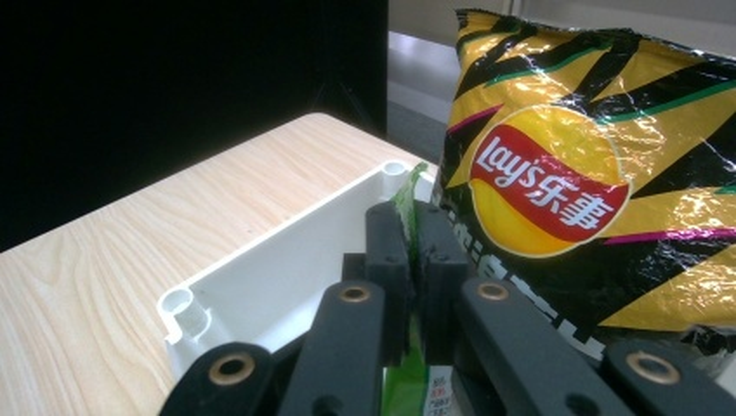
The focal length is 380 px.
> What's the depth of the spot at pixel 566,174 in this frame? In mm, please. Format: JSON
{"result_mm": 133}
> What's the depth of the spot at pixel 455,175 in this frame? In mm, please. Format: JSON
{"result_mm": 176}
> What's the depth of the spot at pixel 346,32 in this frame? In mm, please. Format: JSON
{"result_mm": 1242}
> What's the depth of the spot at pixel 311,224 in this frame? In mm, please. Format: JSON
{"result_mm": 261}
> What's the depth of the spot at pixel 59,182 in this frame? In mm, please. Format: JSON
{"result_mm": 979}
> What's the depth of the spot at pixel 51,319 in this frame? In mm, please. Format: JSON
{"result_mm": 299}
